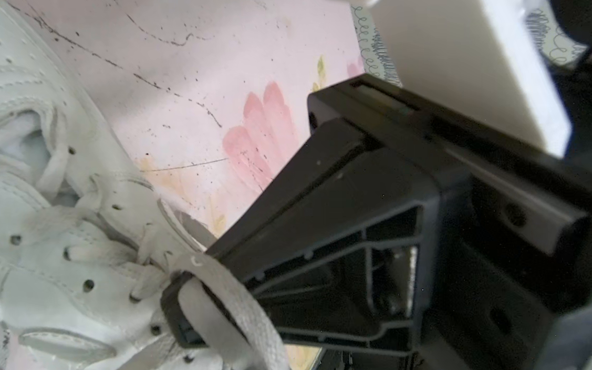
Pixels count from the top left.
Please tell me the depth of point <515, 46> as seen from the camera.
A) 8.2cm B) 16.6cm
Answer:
A
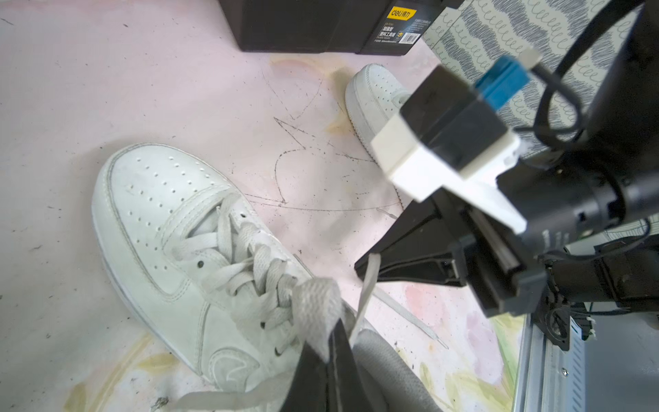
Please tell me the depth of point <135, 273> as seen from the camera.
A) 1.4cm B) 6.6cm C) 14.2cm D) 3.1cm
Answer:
C
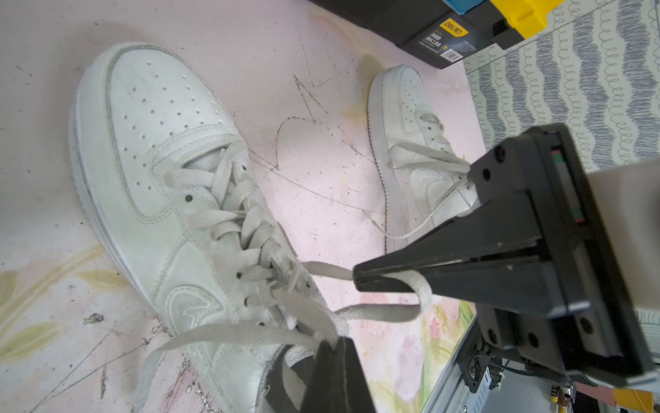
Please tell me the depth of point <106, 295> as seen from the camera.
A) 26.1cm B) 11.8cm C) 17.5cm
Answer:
C
